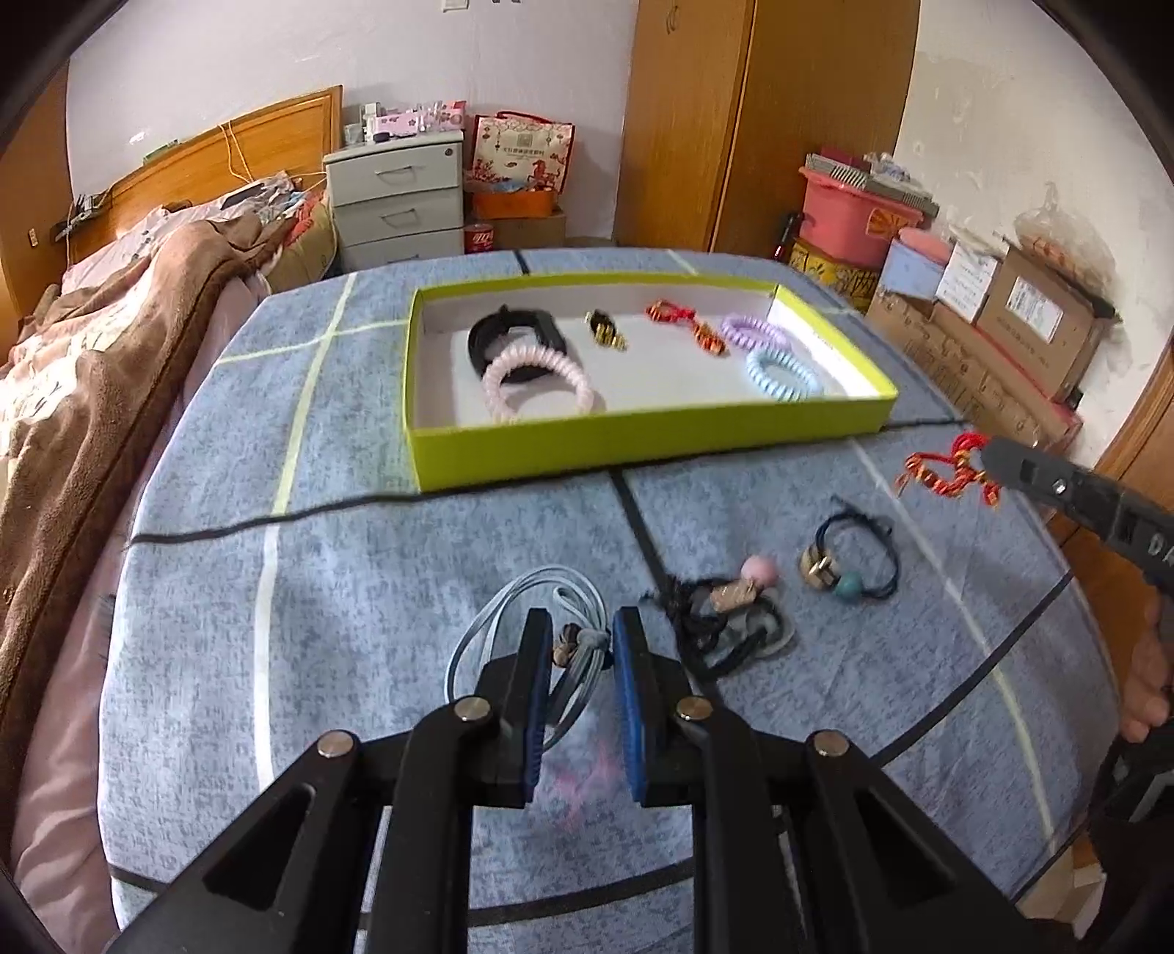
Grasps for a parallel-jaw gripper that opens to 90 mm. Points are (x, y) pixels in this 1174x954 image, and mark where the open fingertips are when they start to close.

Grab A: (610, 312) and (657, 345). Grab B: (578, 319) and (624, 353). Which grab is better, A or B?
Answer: B

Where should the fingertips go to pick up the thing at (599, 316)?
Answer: [[578, 341], [627, 330]]

